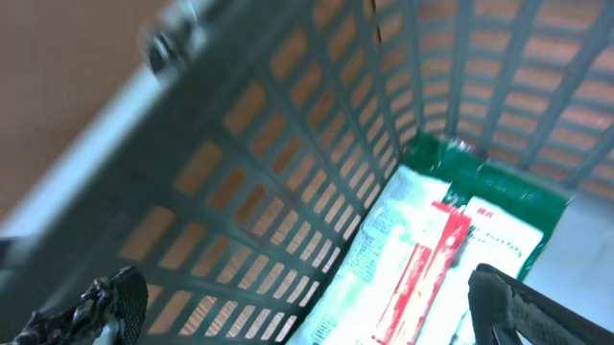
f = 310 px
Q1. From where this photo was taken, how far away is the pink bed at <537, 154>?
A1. not in this picture

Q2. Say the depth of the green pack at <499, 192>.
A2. around 27.3 centimeters

